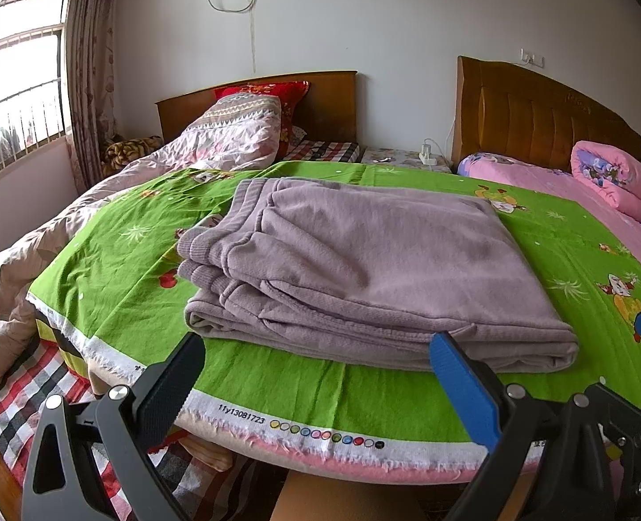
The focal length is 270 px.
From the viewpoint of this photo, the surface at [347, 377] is 0.178 m away.
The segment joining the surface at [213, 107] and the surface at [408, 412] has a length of 1.650 m.
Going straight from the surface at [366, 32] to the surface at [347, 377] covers 1.729 m.
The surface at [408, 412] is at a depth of 0.152 m.
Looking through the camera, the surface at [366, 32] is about 1.159 m away.
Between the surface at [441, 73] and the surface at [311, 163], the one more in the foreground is the surface at [311, 163].
